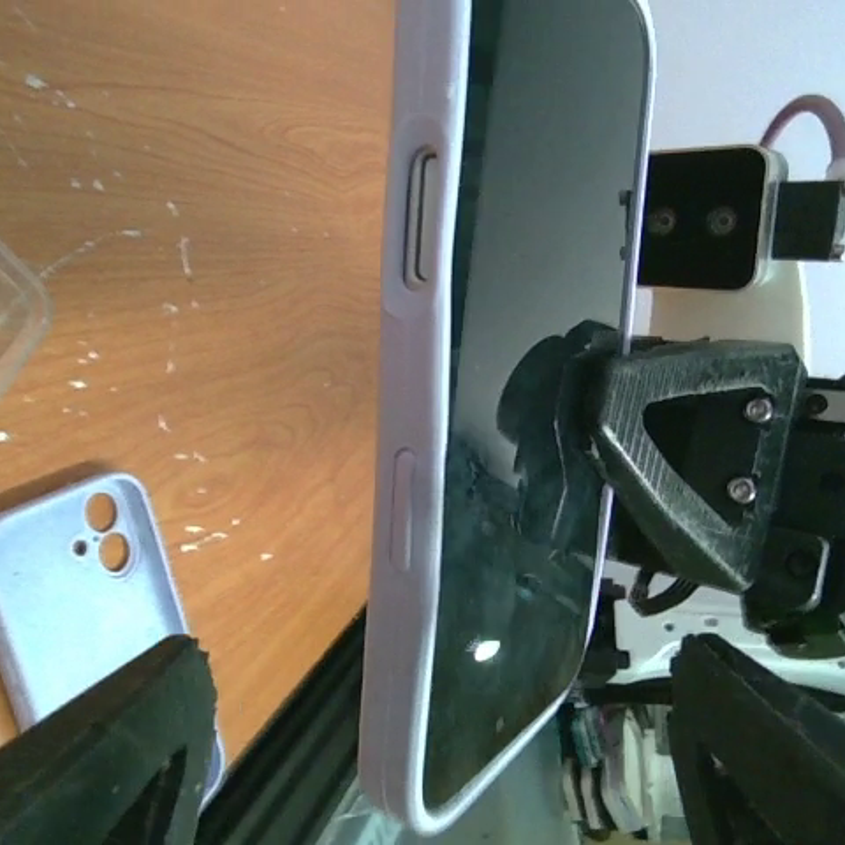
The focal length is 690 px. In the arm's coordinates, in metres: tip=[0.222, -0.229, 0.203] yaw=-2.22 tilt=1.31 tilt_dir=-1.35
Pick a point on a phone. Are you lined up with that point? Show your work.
Phone: at (520, 95)
Where the gripper would land if lowered straight down: left of the picture
Gap right in the picture ≈ -0.020 m (measured parallel to the ground, though from here the point appears right of the landing spot)
Gap up in the picture ≈ 0.080 m
Picture right, in the arm's axes = (cos(yaw), sin(yaw)) = (cos(-2.22), sin(-2.22)) = (-0.605, -0.797)
Picture up, in the arm's axes = (-sin(yaw), cos(yaw)) = (0.797, -0.605)
Move = gap right · picture right + gap up · picture up = -0.020 · (-0.605, -0.797) + 0.080 · (0.797, -0.605) = (0.076, -0.032) m
Goal = tip + move = (0.222, -0.229) + (0.076, -0.032) = (0.298, -0.261) m
Distance to move = √(0.076² + (-0.032)²) = 0.082 m
Lined up (within 0.02 m)? 0.082 ≥ 0.02, so no
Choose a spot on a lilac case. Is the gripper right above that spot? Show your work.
Lilac case: at (67, 620)
Where the gripper would land if lowered straight down: left of the picture
Gap right in the picture ≈ 0.096 m
Gap up in the picture ≈ 0.027 m
Picture right, in the arm's axes = (cos(yaw), sin(yaw)) = (cos(-2.22), sin(-2.22)) = (-0.605, -0.797)
Picture up, in the arm's axes = (-sin(yaw), cos(yaw)) = (0.797, -0.605)
Move = gap right · picture right + gap up · picture up = 0.096 · (-0.605, -0.797) + 0.027 · (0.797, -0.605) = (-0.037, -0.093) m
Goal = tip + move = (0.222, -0.229) + (-0.037, -0.093) = (0.185, -0.322) m
Distance to move = √((-0.037)² + (-0.093)²) = 0.100 m
Lined up (within 0.02 m)? 0.100 ≥ 0.02, so no
